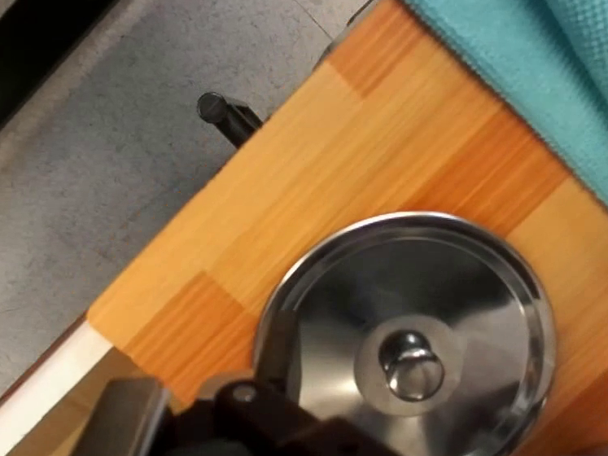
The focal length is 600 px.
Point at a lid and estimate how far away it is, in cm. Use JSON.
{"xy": [469, 290], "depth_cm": 18.7}
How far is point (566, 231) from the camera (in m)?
0.19
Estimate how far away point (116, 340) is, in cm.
18.4
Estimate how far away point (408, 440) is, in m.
0.20
